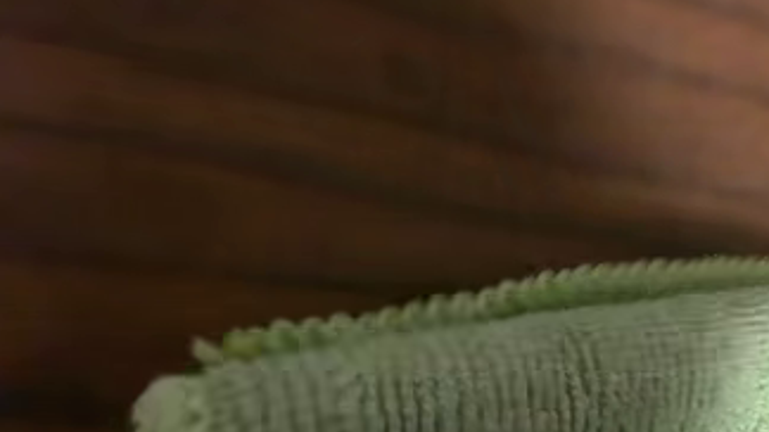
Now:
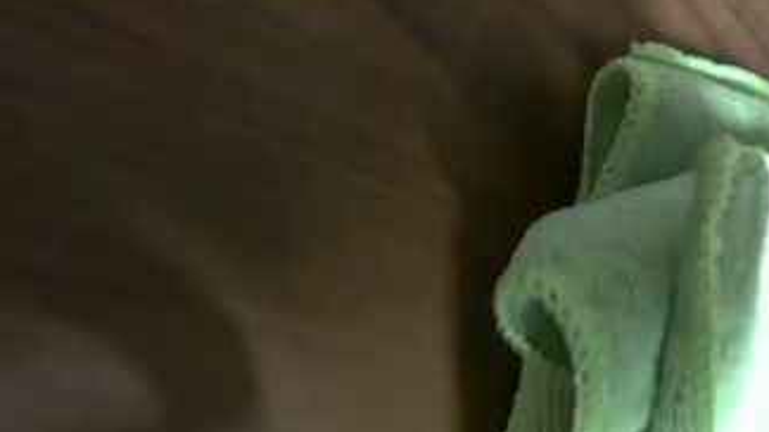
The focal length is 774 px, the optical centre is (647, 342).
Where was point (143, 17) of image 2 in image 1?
out of view
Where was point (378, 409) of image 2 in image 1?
out of view
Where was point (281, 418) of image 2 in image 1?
out of view
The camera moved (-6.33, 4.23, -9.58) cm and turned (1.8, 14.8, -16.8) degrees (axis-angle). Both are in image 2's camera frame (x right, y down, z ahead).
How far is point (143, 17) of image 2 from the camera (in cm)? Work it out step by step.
Match in image 1: out of view, so can't triangulate
Depth by eye ≈ 9.8 cm
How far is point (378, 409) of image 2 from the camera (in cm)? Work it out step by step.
Match in image 1: out of view, so can't triangulate
Depth by eye ≈ 13.4 cm
